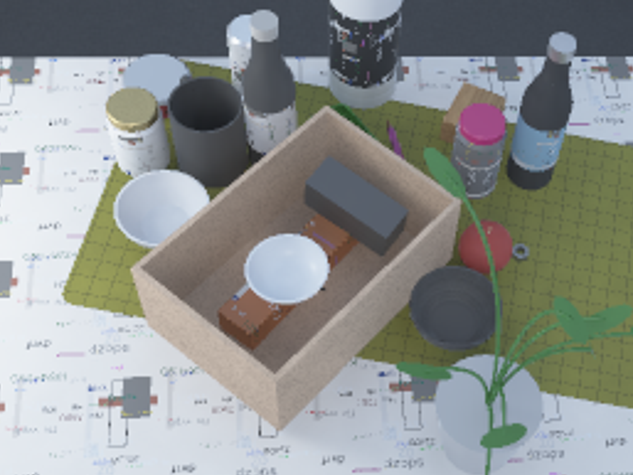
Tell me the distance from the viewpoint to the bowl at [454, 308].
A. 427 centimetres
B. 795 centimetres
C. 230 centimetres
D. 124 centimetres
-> D.
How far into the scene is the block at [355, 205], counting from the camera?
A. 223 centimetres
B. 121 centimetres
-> B.
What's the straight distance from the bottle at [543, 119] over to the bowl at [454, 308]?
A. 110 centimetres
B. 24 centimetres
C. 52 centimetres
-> B.
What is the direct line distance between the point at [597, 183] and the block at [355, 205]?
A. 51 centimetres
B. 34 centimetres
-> B.
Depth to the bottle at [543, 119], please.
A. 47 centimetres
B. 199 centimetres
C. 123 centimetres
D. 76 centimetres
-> C.
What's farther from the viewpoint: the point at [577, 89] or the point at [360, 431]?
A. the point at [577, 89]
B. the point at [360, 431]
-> A.
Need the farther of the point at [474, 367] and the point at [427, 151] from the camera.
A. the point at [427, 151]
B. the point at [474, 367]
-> B.
